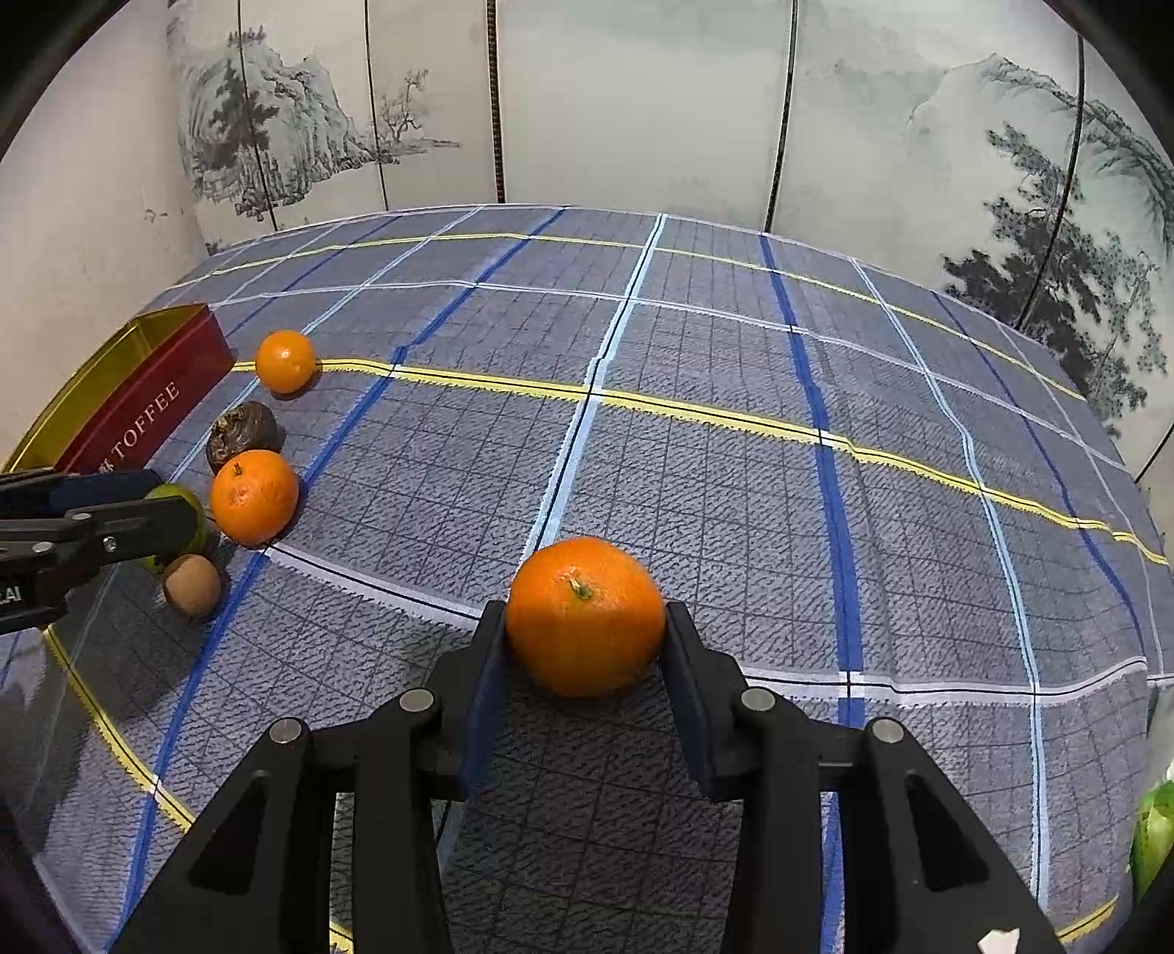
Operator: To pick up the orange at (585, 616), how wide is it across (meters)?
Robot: That'd be about 0.038 meters.
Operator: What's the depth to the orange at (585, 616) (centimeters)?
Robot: The depth is 9.8 centimeters.
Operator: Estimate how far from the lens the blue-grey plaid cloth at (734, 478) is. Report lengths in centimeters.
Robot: That's 16.6 centimeters.
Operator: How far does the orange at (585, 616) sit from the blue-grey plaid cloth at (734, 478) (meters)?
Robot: About 0.095 meters, straight-line.
